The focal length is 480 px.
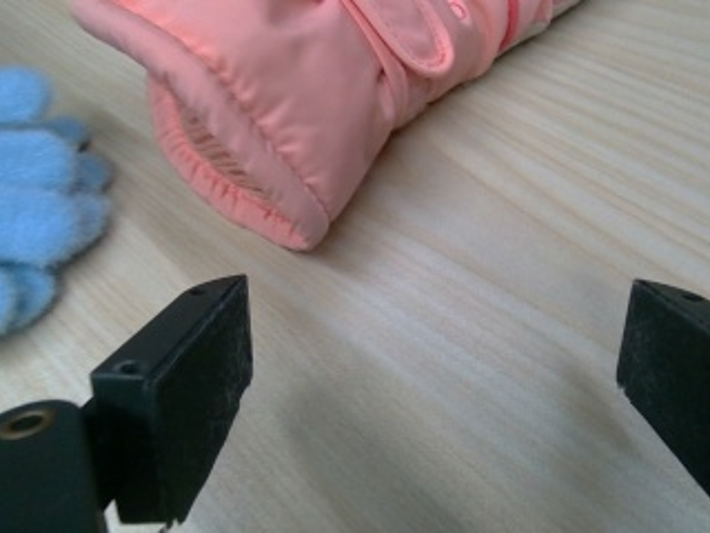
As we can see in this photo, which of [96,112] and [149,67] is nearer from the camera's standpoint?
[149,67]

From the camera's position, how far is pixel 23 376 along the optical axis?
127 mm

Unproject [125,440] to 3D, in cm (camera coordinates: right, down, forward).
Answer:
(-3.0, 2.3, 6.5)

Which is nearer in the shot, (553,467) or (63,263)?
(553,467)

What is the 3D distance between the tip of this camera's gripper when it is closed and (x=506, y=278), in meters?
0.028

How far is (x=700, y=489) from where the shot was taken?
0.096 metres

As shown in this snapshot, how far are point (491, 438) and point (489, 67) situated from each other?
0.400 ft

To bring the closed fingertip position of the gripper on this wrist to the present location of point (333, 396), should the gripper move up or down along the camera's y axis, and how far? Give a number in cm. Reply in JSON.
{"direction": "down", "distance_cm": 2.2}

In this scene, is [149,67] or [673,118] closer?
[149,67]

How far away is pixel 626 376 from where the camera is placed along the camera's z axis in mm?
97

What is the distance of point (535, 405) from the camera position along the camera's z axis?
10.8 centimetres

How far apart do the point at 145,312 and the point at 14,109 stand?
0.214ft

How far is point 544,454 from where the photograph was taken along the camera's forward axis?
4.07 inches

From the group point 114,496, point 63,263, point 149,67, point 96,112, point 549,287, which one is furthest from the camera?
point 96,112

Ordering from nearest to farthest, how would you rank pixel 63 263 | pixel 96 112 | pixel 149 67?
1. pixel 149 67
2. pixel 63 263
3. pixel 96 112

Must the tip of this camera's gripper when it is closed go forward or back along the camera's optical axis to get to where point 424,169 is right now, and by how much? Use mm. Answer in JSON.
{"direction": "forward", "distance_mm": 33}

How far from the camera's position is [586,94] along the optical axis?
152 mm

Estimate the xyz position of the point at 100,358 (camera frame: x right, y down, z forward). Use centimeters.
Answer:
(-6.5, 2.4, 12.7)

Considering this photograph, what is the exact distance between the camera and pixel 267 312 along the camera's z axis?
12.8 cm

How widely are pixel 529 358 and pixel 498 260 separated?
28mm

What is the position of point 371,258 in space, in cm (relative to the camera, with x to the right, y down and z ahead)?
(0.5, -0.2, 13.2)

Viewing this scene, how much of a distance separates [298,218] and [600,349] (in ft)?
0.258

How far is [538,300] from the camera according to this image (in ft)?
0.396

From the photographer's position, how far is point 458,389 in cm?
11.2

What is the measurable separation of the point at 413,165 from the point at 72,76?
5.18 inches

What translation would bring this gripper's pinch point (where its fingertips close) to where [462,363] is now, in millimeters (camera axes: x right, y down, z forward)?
(10, 15, 4)

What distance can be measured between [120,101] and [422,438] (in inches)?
5.96
